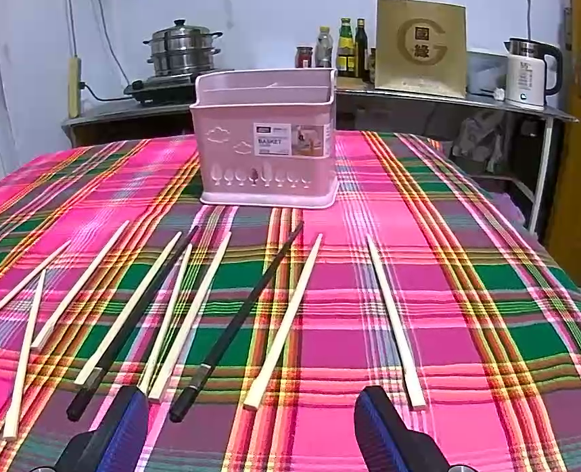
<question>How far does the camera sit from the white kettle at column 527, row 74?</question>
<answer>113.4 centimeters</answer>
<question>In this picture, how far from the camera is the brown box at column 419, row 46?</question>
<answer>117.2 centimeters</answer>
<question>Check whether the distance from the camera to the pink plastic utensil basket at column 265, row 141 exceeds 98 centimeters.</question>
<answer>no</answer>
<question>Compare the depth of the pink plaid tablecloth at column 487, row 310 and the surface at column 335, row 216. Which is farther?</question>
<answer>the surface at column 335, row 216</answer>
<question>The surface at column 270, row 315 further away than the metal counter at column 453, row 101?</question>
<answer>no</answer>
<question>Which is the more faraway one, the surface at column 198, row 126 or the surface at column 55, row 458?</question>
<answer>the surface at column 198, row 126</answer>
